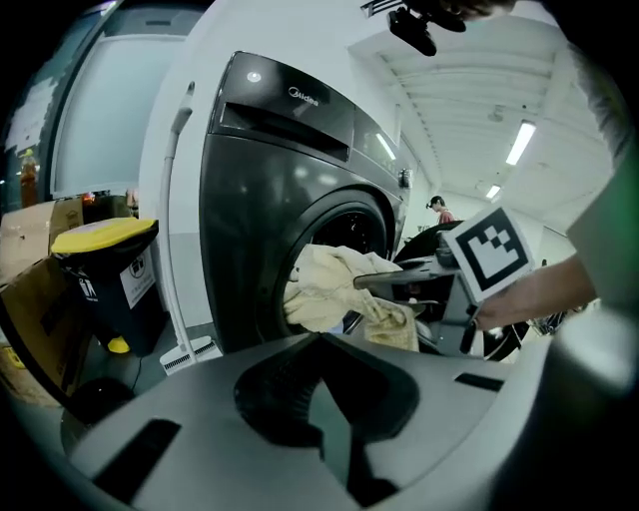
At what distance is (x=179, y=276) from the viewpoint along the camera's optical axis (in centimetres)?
53.5

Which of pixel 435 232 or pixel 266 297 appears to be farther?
pixel 435 232

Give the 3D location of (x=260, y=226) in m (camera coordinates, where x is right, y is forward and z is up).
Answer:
(-0.071, 0.180, 0.041)

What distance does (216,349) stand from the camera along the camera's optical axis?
0.491 m

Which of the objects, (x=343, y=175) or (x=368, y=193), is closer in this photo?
(x=343, y=175)

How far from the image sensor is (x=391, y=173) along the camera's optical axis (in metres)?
0.321

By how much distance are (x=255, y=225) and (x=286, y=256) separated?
2.94 inches

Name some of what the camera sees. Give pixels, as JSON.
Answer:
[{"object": "yellow lid", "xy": [104, 236]}, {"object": "cloth", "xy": [325, 284]}]

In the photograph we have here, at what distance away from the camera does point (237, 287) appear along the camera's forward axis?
190mm

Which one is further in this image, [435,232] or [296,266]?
[435,232]

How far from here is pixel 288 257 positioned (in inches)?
9.28

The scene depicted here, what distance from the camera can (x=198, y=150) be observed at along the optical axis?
1.652 feet

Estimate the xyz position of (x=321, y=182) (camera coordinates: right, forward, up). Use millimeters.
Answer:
(7, 207, 113)

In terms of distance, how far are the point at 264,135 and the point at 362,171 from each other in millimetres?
183

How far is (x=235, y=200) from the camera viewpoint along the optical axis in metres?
0.150

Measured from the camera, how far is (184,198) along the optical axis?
0.508 meters

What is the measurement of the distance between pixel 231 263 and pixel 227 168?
4.41 inches

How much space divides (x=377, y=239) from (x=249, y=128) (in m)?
0.419
